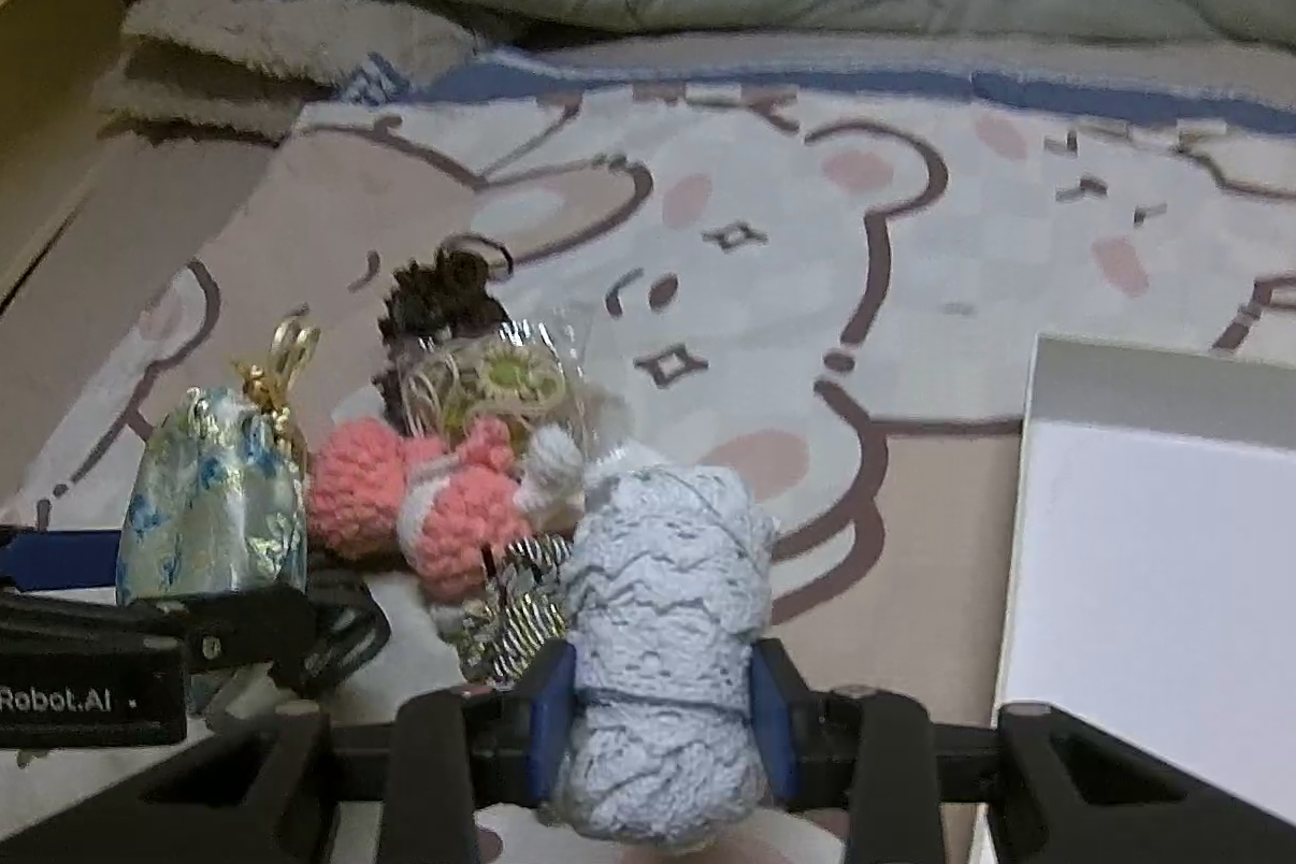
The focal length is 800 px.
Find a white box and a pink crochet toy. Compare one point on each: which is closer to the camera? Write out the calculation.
White box: pixel (1263, 570), depth ≈ 26.0 cm
Pink crochet toy: pixel (385, 487), depth ≈ 32.3 cm
Comparison: 26.0 < 32.3
Answer: white box
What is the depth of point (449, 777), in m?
0.074
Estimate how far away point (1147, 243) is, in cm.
38.6
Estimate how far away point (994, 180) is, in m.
0.437
